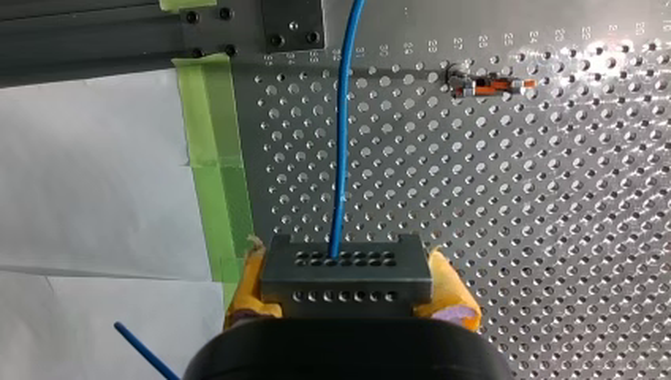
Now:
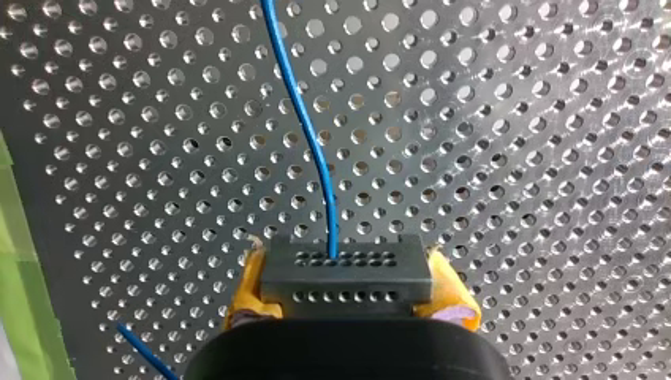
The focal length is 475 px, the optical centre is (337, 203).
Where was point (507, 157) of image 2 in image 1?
[575, 308]
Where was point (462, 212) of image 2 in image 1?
[546, 341]
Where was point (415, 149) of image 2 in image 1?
[516, 301]
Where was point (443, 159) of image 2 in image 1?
[534, 307]
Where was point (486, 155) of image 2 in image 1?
[562, 307]
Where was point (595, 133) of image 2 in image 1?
[630, 296]
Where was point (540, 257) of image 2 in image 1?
[598, 370]
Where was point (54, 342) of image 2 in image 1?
out of view
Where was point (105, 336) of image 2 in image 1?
out of view
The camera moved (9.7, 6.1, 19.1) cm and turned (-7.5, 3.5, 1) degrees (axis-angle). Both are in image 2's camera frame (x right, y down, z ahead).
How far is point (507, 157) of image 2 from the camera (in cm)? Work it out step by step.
In image 1: (575, 308)
Lens distortion: small
With the camera's turn undone = (575, 308) rotated by (7.5, -3.5, -1) degrees = (537, 239)
Disparity in y = 239 - 157 = 82 px
Pixels from centre = 239 - 203 = 36 px
Depth = (focal length × move down - pixels from centre × move ahead) / disparity = (475 × 6.1 - 36 × 19.1) / 82 = (2897.5 - 687.6) / 82 = 2209.9 / 82 = 27.0 cm
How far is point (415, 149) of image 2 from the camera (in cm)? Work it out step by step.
In image 1: (516, 301)
Lens distortion: small
With the camera's turn undone = (516, 301) rotated by (7.5, -3.5, -1) degrees = (482, 233)
Disparity in y = 233 - 149 = 84 px
Pixels from centre = 233 - 203 = 30 px
Depth = (focal length × move down - pixels from centre × move ahead) / disparity = (475 × 6.1 - 30 × 19.1) / 84 = (2897.5 - 573) / 84 = 2324.5 / 84 = 27.7 cm
